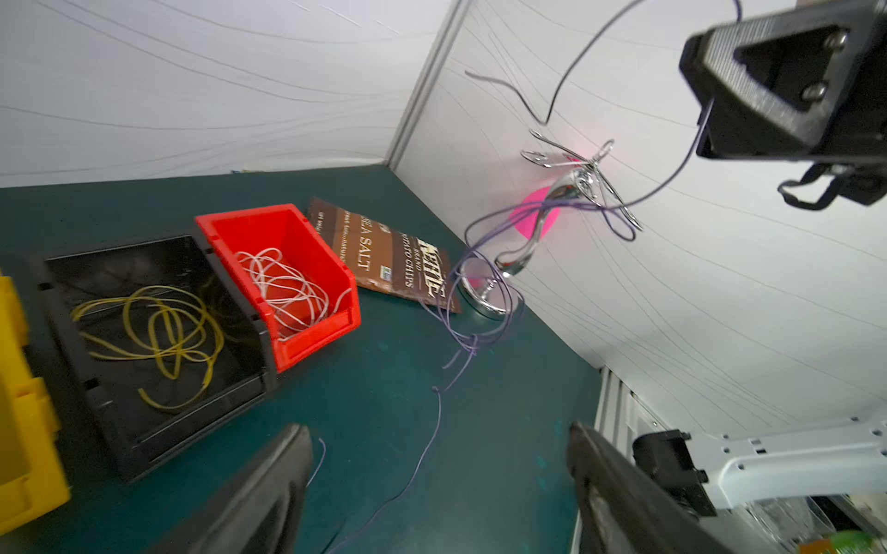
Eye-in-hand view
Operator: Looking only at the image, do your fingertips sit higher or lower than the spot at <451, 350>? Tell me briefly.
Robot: The fingertips are lower in the image.
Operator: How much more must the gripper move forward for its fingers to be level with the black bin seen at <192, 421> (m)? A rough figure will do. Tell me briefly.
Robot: Close to 0.11 m.
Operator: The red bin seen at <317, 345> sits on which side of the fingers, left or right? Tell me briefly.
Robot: The answer is left.
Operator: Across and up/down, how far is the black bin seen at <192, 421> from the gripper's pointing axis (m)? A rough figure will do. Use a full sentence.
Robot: It's 0.20 m left and 0.14 m down in the gripper's frame.
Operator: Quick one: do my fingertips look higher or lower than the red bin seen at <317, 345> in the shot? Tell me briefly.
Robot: In the shot, the fingertips appear lower than the red bin seen at <317, 345>.
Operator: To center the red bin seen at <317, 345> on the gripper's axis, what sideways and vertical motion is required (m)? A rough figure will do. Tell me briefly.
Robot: The gripper should go 0.14 m left and 0.15 m down.
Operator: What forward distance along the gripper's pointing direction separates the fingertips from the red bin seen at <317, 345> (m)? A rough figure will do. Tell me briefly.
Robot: 0.22 m forward.
